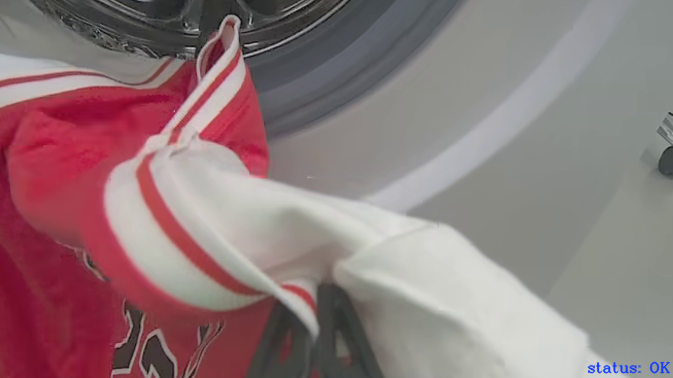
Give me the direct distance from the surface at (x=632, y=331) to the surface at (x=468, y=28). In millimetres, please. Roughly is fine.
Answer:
551
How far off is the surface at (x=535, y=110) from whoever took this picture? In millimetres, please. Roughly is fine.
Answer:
285
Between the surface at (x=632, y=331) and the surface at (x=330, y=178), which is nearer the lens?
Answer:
surface at (x=330, y=178)
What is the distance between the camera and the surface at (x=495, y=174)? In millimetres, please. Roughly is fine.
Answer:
309
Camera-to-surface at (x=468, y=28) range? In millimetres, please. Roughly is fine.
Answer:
264
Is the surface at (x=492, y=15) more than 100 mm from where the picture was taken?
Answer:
Yes.
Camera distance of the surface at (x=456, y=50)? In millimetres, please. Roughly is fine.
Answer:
271
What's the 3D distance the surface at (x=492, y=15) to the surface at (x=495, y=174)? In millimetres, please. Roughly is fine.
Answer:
91
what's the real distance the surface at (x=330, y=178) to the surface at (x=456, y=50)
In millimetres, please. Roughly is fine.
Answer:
98
